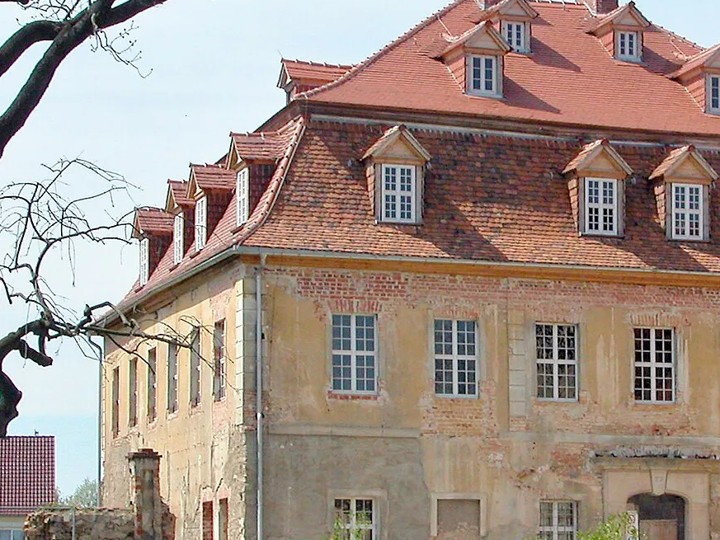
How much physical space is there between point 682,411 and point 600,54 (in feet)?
26.9

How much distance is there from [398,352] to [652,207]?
19.4ft

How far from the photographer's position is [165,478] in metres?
40.9

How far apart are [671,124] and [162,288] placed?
10372 millimetres

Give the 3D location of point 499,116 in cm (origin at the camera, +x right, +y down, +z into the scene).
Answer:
(256, -282, 3799)

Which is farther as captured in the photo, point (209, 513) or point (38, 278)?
point (209, 513)

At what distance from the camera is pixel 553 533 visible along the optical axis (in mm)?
36912

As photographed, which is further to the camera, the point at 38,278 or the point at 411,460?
the point at 411,460

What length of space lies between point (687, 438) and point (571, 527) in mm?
2752

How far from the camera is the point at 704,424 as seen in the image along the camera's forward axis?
37.8 metres

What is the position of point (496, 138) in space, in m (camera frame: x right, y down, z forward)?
(2.51, -2.44, 38.18)

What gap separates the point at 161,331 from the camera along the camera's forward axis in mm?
42218

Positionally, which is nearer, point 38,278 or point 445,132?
point 38,278

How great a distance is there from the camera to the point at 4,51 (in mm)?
25888

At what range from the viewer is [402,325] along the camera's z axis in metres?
36.4

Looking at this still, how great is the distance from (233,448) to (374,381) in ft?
8.85

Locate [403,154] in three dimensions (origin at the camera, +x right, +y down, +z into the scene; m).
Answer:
(0.77, -2.03, 36.56)

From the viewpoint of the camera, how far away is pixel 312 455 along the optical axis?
35721 millimetres

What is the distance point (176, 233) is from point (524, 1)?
8.48m

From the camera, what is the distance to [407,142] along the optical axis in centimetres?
3650

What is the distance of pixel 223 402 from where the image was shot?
36.7m
